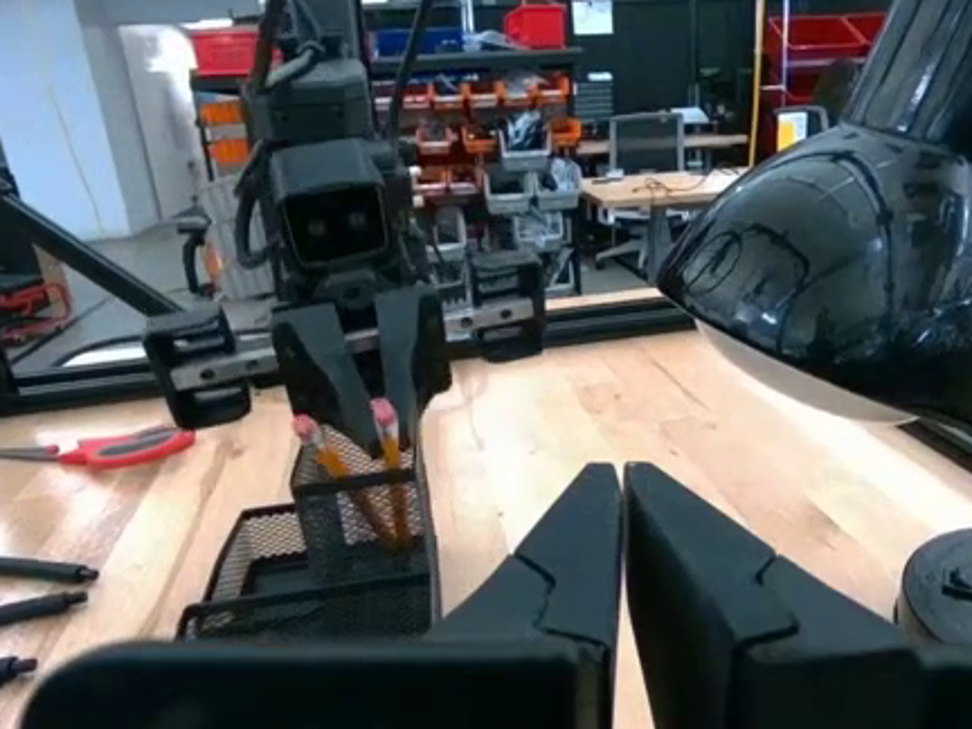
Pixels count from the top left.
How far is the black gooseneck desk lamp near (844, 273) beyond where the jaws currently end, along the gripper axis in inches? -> 4.8
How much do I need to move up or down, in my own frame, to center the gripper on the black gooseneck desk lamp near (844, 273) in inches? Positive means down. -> -0.2
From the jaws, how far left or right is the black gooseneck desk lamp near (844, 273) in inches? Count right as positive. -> 3.2
